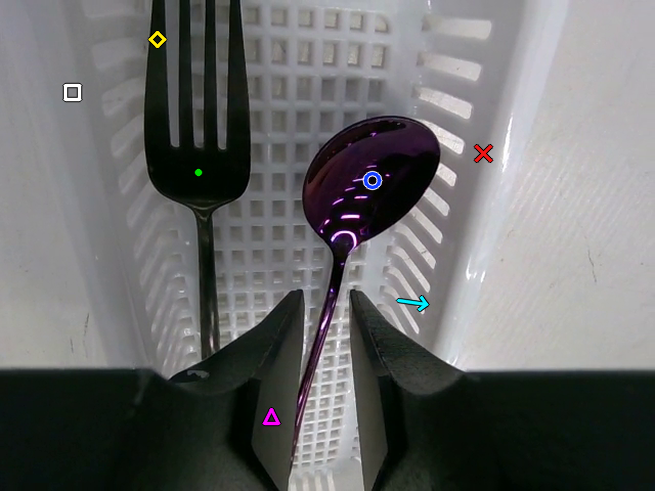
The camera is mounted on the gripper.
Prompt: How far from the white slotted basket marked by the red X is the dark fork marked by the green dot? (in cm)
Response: Roughly 8.1 centimeters.

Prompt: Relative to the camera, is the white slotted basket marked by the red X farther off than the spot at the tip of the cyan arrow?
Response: Nope

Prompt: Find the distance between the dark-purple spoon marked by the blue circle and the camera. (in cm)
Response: About 12.5 centimeters from the camera.

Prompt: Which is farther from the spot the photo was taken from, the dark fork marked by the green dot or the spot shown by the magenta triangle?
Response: That would be the dark fork marked by the green dot.

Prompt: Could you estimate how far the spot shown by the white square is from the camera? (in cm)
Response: About 8.4 centimeters from the camera.

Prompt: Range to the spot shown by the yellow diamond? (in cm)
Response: Maybe 10.1 centimeters.

